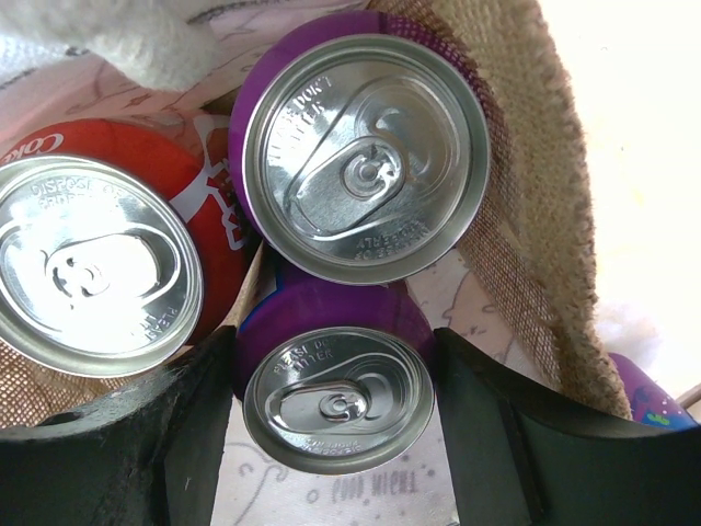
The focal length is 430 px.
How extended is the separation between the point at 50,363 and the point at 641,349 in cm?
31.4

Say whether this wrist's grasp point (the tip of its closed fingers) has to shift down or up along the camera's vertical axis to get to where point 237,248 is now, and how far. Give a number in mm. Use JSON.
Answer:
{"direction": "up", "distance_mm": 25}

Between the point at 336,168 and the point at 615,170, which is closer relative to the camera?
the point at 336,168

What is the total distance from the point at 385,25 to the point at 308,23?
1.6 cm

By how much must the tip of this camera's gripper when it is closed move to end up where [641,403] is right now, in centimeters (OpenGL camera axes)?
(15.3, -5.0, -6.8)

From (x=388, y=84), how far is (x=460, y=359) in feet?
0.221

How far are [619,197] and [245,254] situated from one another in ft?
0.684

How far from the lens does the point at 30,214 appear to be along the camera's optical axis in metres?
0.090

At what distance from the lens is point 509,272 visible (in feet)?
0.446

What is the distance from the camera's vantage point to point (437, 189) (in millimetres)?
96

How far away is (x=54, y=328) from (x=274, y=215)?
0.059m

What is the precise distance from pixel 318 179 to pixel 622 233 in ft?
0.703

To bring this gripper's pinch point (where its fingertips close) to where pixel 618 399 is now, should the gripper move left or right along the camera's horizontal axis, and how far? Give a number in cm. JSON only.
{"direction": "right", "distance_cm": 6.3}

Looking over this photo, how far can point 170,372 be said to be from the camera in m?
0.099

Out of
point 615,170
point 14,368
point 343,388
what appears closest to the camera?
point 343,388

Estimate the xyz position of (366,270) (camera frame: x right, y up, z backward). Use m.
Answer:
(0.004, -0.001, -0.104)

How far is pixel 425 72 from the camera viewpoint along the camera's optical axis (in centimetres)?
8.9

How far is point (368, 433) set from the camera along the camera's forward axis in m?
0.041

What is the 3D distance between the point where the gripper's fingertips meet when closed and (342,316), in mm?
37

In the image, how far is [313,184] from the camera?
9.4cm

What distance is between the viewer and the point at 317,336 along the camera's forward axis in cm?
11.3

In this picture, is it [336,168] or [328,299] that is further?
[328,299]

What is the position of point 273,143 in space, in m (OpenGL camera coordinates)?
(-0.016, 0.026, -0.090)

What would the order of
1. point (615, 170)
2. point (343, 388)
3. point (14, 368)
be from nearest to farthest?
point (343, 388)
point (14, 368)
point (615, 170)

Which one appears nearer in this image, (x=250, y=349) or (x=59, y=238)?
(x=59, y=238)

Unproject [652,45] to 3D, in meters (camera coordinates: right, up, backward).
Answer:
(0.139, 0.102, -0.195)

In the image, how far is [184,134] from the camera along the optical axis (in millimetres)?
110
